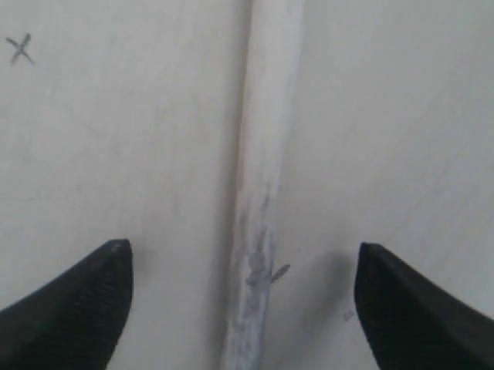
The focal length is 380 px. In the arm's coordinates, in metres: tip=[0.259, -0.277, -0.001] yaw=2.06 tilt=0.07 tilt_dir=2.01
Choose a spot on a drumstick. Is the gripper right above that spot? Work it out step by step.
Drumstick: pixel (262, 193)
Going straight down, the gripper lands at: (250, 269)
Error right in the image ≈ 0.004 m
Error up in the image ≈ 0.025 m
Image right, in the arm's axes = (cos(yaw), sin(yaw)) = (cos(2.06), sin(2.06)) = (-0.470, 0.883)
Image up, in the arm's axes = (-sin(yaw), cos(yaw)) = (-0.883, -0.470)
Move = error right × image right + error up × image up = 0.004 × (-0.470, 0.883) + 0.025 × (-0.883, -0.470) = (-0.024, -0.008) m
Target = tip + move = (0.259, -0.277) + (-0.024, -0.008) = (0.235, -0.285) m
Distance to move = √((-0.024)² + (-0.008)²) = 0.025 m
Lined up (within 0.02 m)? 0.025 ≥ 0.02, so no
